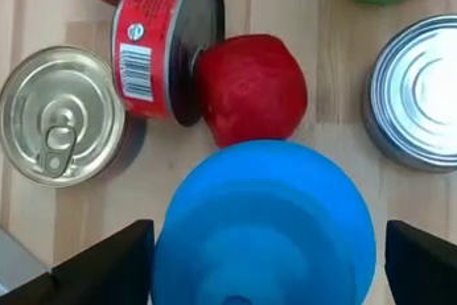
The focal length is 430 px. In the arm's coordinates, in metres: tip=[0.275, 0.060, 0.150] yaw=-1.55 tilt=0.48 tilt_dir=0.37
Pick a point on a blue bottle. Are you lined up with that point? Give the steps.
Blue bottle: pixel (260, 260)
Spot straight below the gripper: (269, 235)
Error right in the picture ≈ 0.000 m
Error up in the picture ≈ -0.004 m
Picture right, in the arm's axes = (cos(yaw), sin(yaw)) = (cos(-1.55), sin(-1.55)) = (0.021, -1.000)
Picture up, in the arm's axes = (-sin(yaw), cos(yaw)) = (1.000, 0.021)
Move = error right · picture right + error up · picture up = 0.000 · (0.021, -1.000) + (-0.004) · (1.000, 0.021) = (-0.004, 0.000) m
Goal = tip + move = (0.275, 0.060) + (-0.004, 0.000) = (0.271, 0.060) m
Distance to move = √((-0.004)² + 0.000²) = 0.004 m
Lined up (within 0.02 m)? 0.004 < 0.02, so yes
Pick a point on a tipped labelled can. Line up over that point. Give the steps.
Tipped labelled can: pixel (159, 42)
Spot straight below the gripper: (269, 235)
Error right in the picture ≈ -0.058 m
Error up in the picture ≈ 0.083 m
Picture right, in the arm's axes = (cos(yaw), sin(yaw)) = (cos(-1.55), sin(-1.55)) = (0.021, -1.000)
Picture up, in the arm's axes = (-sin(yaw), cos(yaw)) = (1.000, 0.021)
Move = error right · picture right + error up · picture up = -0.058 · (0.021, -1.000) + 0.083 · (1.000, 0.021) = (0.082, 0.060) m
Goal = tip + move = (0.275, 0.060) + (0.082, 0.060) = (0.357, 0.120) m
Distance to move = √(0.082² + 0.060²) = 0.102 m
Lined up before moving (within 0.02 m)? 0.102 ≥ 0.02, so no
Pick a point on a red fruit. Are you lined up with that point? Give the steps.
Red fruit: pixel (252, 86)
Spot straight below the gripper: (269, 235)
Error right in the picture ≈ -0.016 m
Error up in the picture ≈ 0.064 m
Picture right, in the arm's axes = (cos(yaw), sin(yaw)) = (cos(-1.55), sin(-1.55)) = (0.021, -1.000)
Picture up, in the arm's axes = (-sin(yaw), cos(yaw)) = (1.000, 0.021)
Move = error right · picture right + error up · picture up = -0.016 · (0.021, -1.000) + 0.064 · (1.000, 0.021) = (0.064, 0.017) m
Goal = tip + move = (0.275, 0.060) + (0.064, 0.017) = (0.339, 0.077) m
Distance to move = √(0.064² + 0.017²) = 0.066 m
Lined up (within 0.02 m)? 0.066 ≥ 0.02, so no
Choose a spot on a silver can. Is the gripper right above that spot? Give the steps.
Silver can: pixel (452, 91)
Spot straight below the gripper: (269, 235)
Error right in the picture ≈ 0.086 m
Error up in the picture ≈ 0.066 m
Picture right, in the arm's axes = (cos(yaw), sin(yaw)) = (cos(-1.55), sin(-1.55)) = (0.021, -1.000)
Picture up, in the arm's axes = (-sin(yaw), cos(yaw)) = (1.000, 0.021)
Move = error right · picture right + error up · picture up = 0.086 · (0.021, -1.000) + 0.066 · (1.000, 0.021) = (0.068, -0.085) m
Goal = tip + move = (0.275, 0.060) + (0.068, -0.085) = (0.343, -0.025) m
Distance to move = √(0.068² + (-0.085)²) = 0.109 m
Lined up (within 0.02 m)? 0.109 ≥ 0.02, so no
